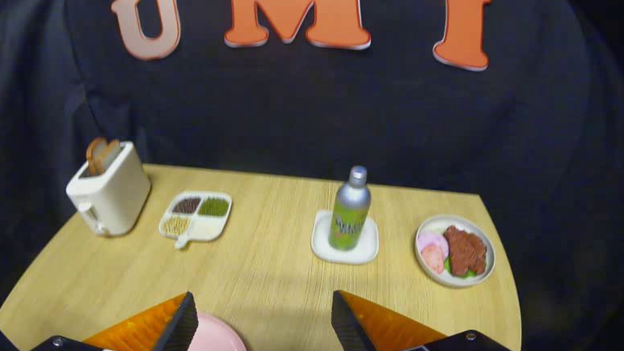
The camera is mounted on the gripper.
What's the camera's distance to pixel 292,311?
(A) 18.1 cm
(B) 37.7 cm
(C) 26.1 cm
(D) 54.5 cm
(B)
I'd like to know the distance between pixel 406,171 and the cream toaster at 111,196.
(A) 74.9 cm
(B) 52.8 cm
(A)
Depth reading at the table at 273,270?
(A) 45.2 cm
(B) 7.8 cm
(C) 25.1 cm
(D) 14.0 cm
(A)
Camera-to-cream toaster at 111,196 range?
(A) 67.8 cm
(B) 26.4 cm
(C) 42.3 cm
(D) 108.7 cm
(C)
Tell me how far it is between the white coaster at 362,252 and the table at 273,270.
(A) 17.5 cm
(B) 9.0 cm
(C) 33.8 cm
(D) 4.7 cm
(A)
From the viewpoint of this shot, is pixel 242,290 under 70 cm away?
(A) No
(B) Yes
(B)
